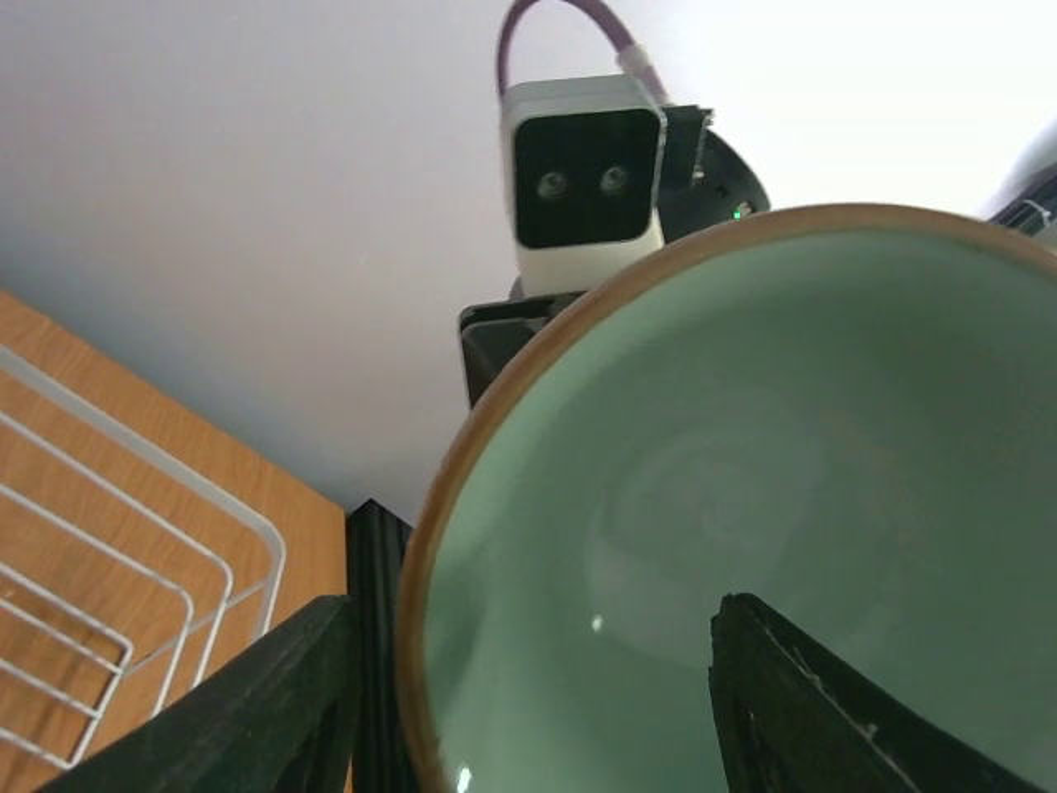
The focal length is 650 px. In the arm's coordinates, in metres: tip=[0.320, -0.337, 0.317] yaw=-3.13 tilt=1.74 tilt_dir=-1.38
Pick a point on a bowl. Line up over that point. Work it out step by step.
Bowl: at (798, 412)
Where the gripper would land: (532, 634)
Offset right in the image ≈ 0.016 m
Offset up in the image ≈ 0.034 m
Image right, in the arm's axes = (cos(yaw), sin(yaw)) = (cos(-3.13), sin(-3.13)) = (-1.000, -0.012)
Image up, in the arm's axes = (-sin(yaw), cos(yaw)) = (0.012, -1.000)
Move = offset right · image right + offset up · image up = 0.016 · (-1.000, -0.012) + 0.034 · (0.012, -1.000) = (-0.016, -0.034) m
New position = tip + move = (0.320, -0.337) + (-0.016, -0.034) = (0.304, -0.371) m
Distance to move = √((-0.016)² + (-0.034)²) = 0.038 m
Lined up before moving (within 0.02 m)? 0.038 ≥ 0.02, so no
